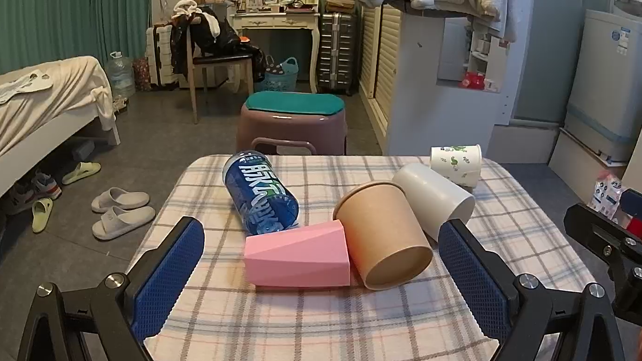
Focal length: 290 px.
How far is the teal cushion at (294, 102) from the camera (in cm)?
92.9
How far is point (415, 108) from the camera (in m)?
1.335
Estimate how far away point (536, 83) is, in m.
1.302
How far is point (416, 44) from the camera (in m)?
1.198
